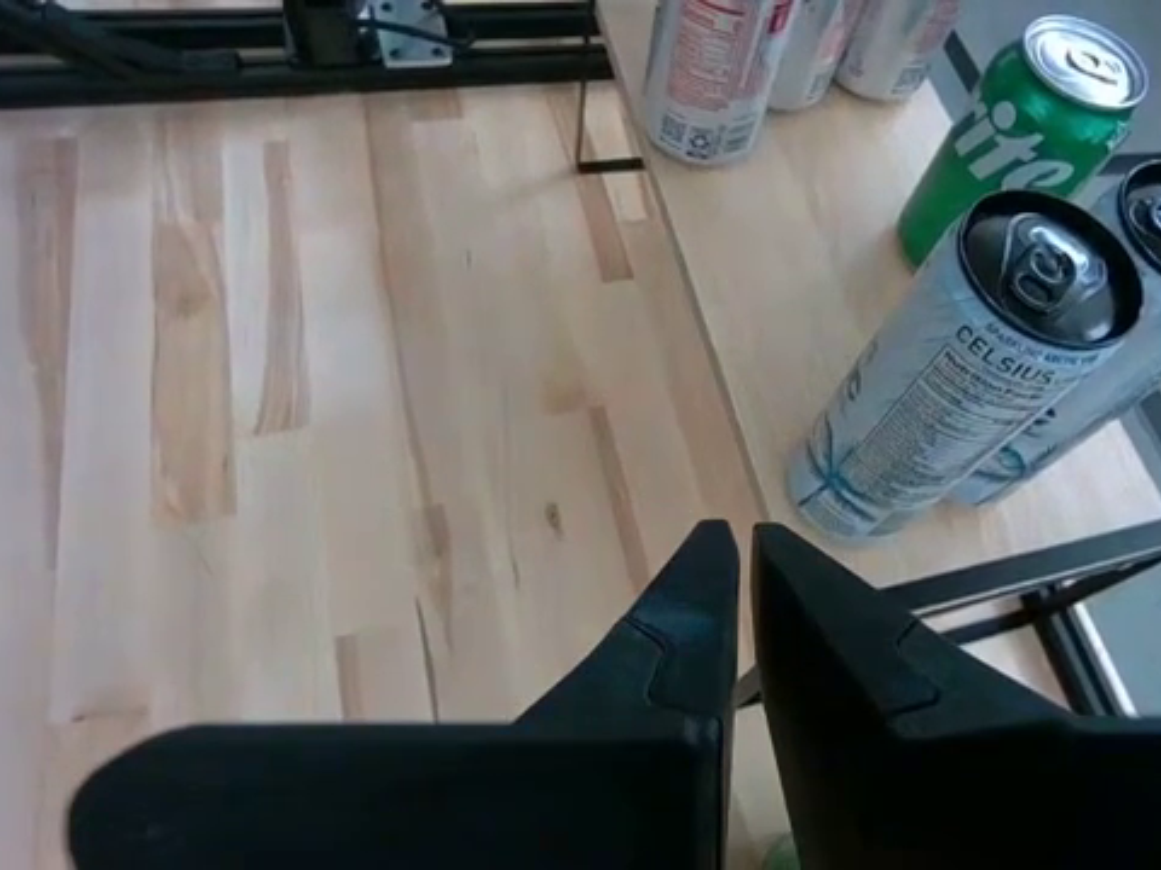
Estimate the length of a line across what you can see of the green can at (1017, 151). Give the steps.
Physical span ≈ 5.7 cm
Edge pixels: (961, 119), (1078, 187)
Apparent span = √((1078 - 961)² + (187 - 119)²) = 135 px
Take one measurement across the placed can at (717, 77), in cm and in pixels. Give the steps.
Physical span ≈ 6.2 cm
Edge pixels: (649, 67), (769, 86)
Apparent span = √((769 - 649)² + (86 - 67)²) = 121 px
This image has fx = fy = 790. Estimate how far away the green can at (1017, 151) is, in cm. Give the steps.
Depth = focal length × physical span / apparent span = 790 × 5.7 / 135 = 33.4 cm
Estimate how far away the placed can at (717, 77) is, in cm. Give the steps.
Depth = focal length × physical span / apparent span = 790 × 6.2 / 121 = 40.5 cm
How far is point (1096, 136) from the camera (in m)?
0.315
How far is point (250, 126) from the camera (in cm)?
56.4
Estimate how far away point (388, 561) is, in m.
0.441
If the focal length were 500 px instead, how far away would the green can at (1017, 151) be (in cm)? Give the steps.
Depth = focal length × physical span / apparent span = 500 × 5.7 / 135 = 21.1 cm
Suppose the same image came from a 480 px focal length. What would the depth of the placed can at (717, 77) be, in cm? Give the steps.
Depth = focal length × physical span / apparent span = 480 × 6.2 / 121 = 24.6 cm
